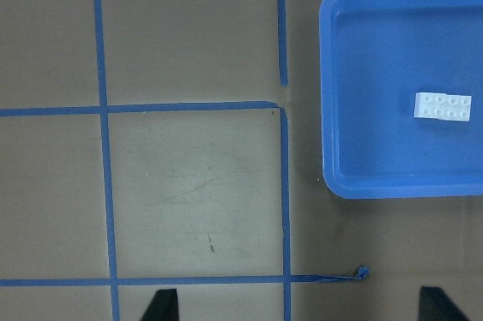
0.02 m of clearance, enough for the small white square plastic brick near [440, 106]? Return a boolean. false
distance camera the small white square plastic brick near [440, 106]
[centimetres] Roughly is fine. Approximately 50 cm.
